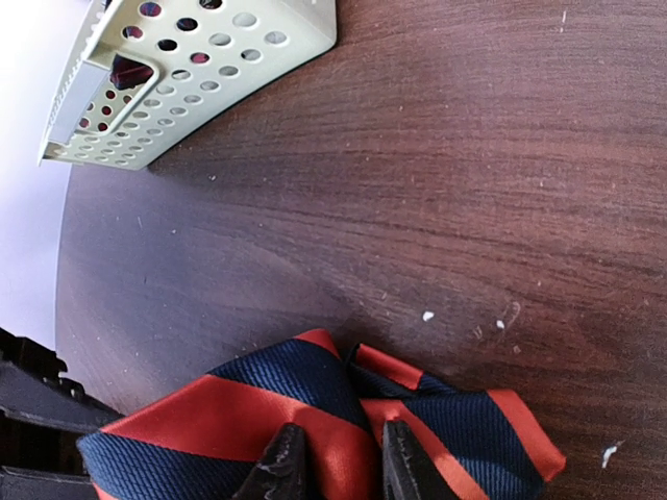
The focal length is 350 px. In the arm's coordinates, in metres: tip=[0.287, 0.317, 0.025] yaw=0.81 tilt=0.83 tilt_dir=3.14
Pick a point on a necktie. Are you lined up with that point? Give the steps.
Necktie: at (191, 447)
Spot straight below the gripper: (344, 437)
Gap right in the picture ≈ -0.022 m
Gap up in the picture ≈ 0.001 m
Picture right, in the arm's axes = (cos(yaw), sin(yaw)) = (cos(0.81), sin(0.81)) = (0.689, 0.724)
Picture up, in the arm's axes = (-sin(yaw), cos(yaw)) = (-0.724, 0.689)
Move = gap right * picture right + gap up * picture up = -0.022 * (0.689, 0.724) + 0.001 * (-0.724, 0.689) = (-0.016, -0.015) m
Goal = tip + move = (0.287, 0.317) + (-0.016, -0.015) = (0.271, 0.302) m
Distance to move = sqrt((-0.016)^2 + (-0.015)^2) = 0.022 m
Lined up (within 0.02 m)? 0.022 >= 0.02, so no
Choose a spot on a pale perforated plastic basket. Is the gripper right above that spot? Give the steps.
Pale perforated plastic basket: at (246, 42)
Spot straight below the gripper: (344, 437)
Gap right in the picture ≈ -0.029 m
Gap up in the picture ≈ 0.137 m
Picture right, in the arm's axes = (cos(yaw), sin(yaw)) = (cos(0.81), sin(0.81)) = (0.689, 0.724)
Picture up, in the arm's axes = (-sin(yaw), cos(yaw)) = (-0.724, 0.689)
Move = gap right * picture right + gap up * picture up = -0.029 * (0.689, 0.724) + 0.137 * (-0.724, 0.689) = (-0.119, 0.073) m
Goal = tip + move = (0.287, 0.317) + (-0.119, 0.073) = (0.168, 0.390) m
Distance to move = sqrt((-0.119)^2 + 0.073^2) = 0.140 m
Lined up (within 0.02 m)? 0.140 >= 0.02, so no
